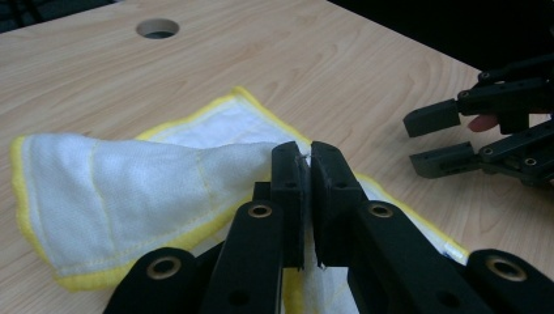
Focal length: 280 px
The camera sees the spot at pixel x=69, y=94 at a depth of 25.5 cm.
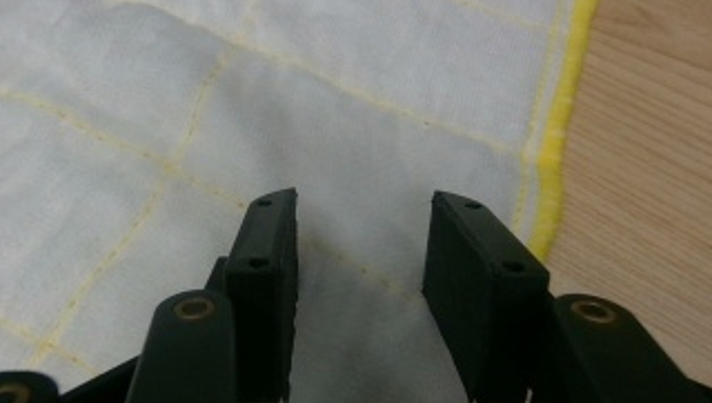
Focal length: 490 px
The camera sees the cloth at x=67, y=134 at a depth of 11.7 cm.
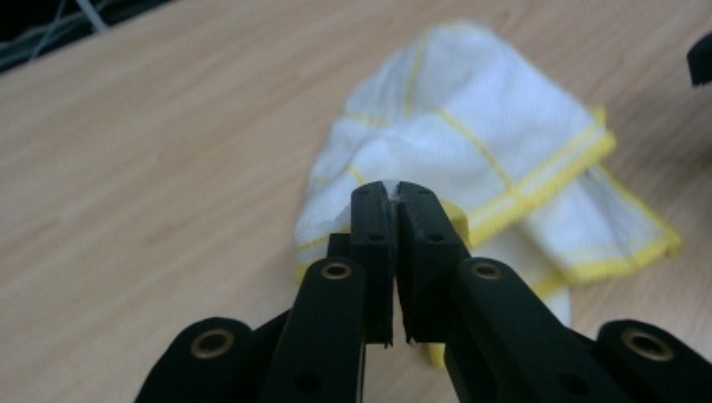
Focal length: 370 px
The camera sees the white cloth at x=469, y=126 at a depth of 13.7 cm.
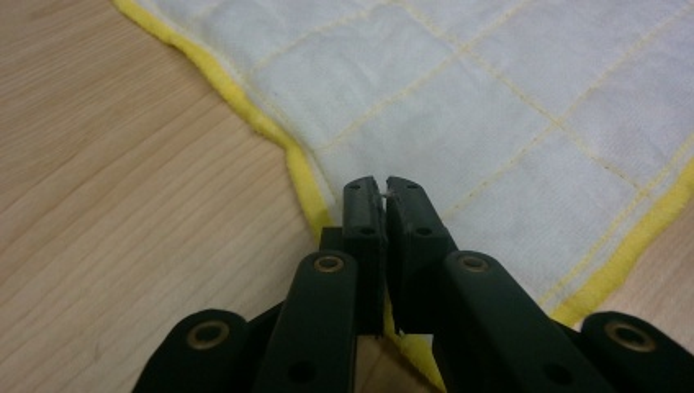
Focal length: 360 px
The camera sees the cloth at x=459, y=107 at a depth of 13.4 cm.
